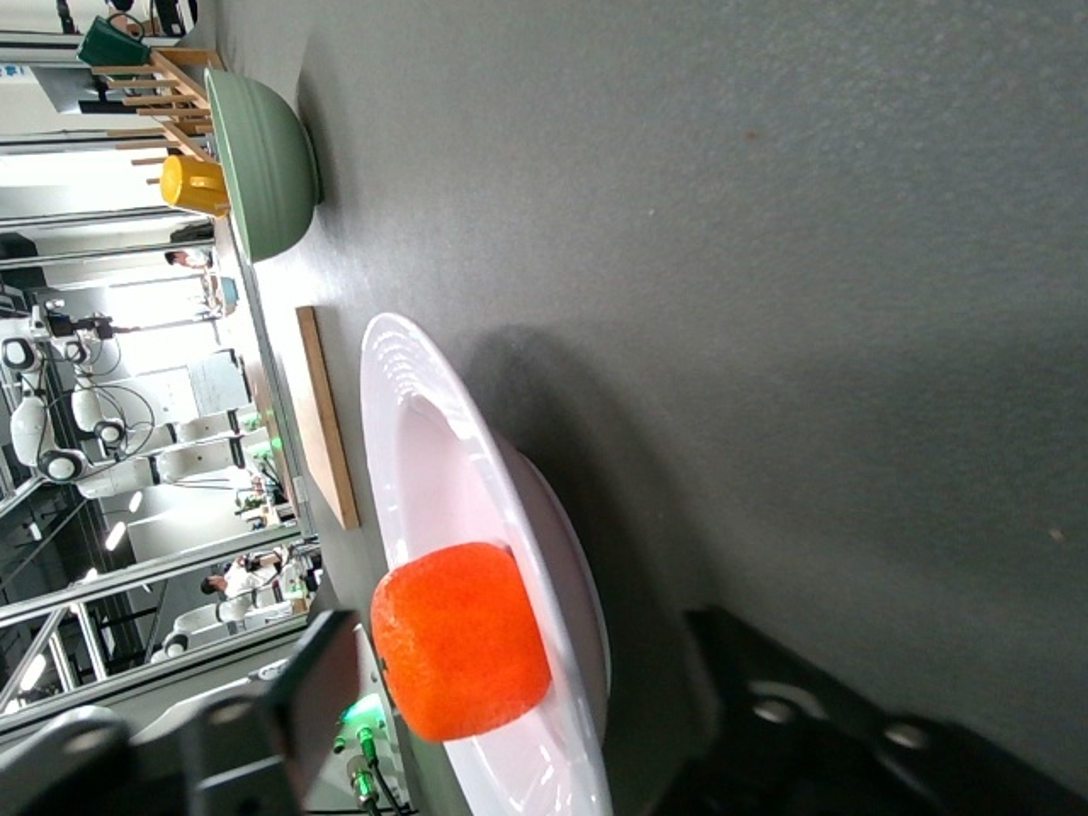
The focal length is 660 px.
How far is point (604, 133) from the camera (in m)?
0.149
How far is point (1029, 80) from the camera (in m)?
0.073
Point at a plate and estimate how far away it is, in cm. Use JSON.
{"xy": [451, 483], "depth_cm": 28.1}
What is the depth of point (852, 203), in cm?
9.6
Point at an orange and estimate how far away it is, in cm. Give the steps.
Pixel: (459, 645)
Edge pixels: (430, 554), (485, 731)
Span in pixels = √((485 − 430)² + (731 − 554)²) = 185 px
Physical span ≈ 5.5 cm
Depth = focal length × physical span / span in pixels = 660 × 5.5 / 185 = 19.6 cm
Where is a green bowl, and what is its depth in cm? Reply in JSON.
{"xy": [266, 152], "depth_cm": 42.9}
